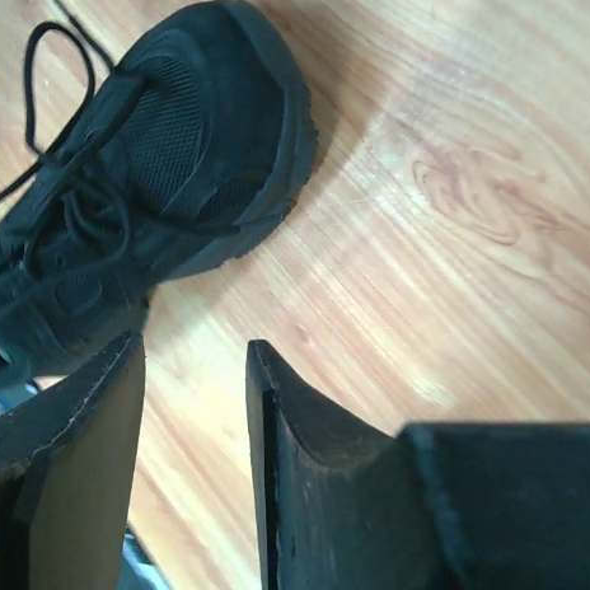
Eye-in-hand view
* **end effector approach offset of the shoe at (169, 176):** 3 in
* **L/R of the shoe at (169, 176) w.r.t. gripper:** left
